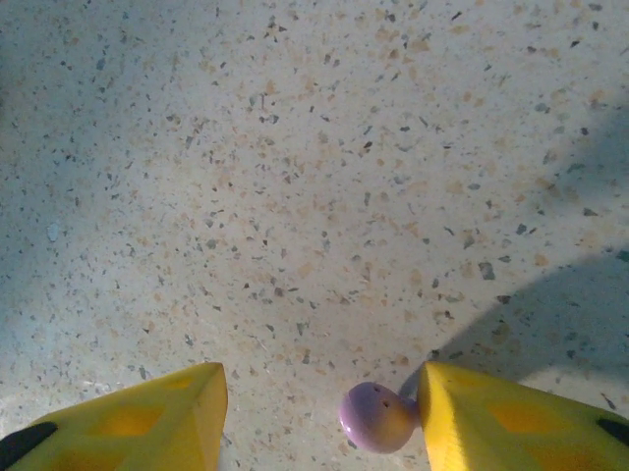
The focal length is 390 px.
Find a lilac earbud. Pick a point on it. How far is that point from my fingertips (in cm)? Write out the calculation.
Where the fingertips would meet: pixel (321, 382), depth ≈ 9.3 cm
Lilac earbud: pixel (378, 419), depth ≈ 9.2 cm
Ahead = object depth - fingertip depth = 9.2 - 9.3 = -0.1 cm
Right of the fingertips ≈ 1.4 cm
Down from the fingertips ≈ 0.9 cm
Straight-line distance = sqrt(ahead^2 + right^2 + down^2) = sqrt((-0.1)^2 + 1.4^2 + 0.9^2) = 1.7 cm
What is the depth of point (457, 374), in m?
0.081
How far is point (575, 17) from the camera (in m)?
0.085
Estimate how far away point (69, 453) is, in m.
0.058
